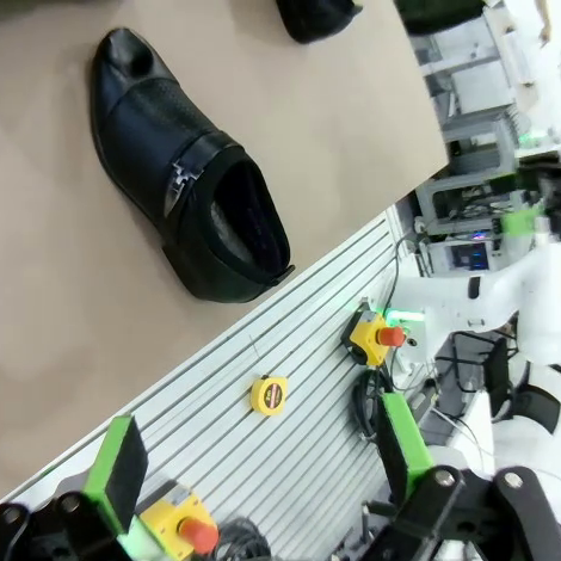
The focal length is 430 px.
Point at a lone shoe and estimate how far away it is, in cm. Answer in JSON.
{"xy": [186, 197], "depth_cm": 32.3}
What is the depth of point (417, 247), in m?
2.633
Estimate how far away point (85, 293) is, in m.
0.340
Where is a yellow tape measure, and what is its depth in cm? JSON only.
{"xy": [270, 395], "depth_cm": 64.9}
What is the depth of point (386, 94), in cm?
70.0
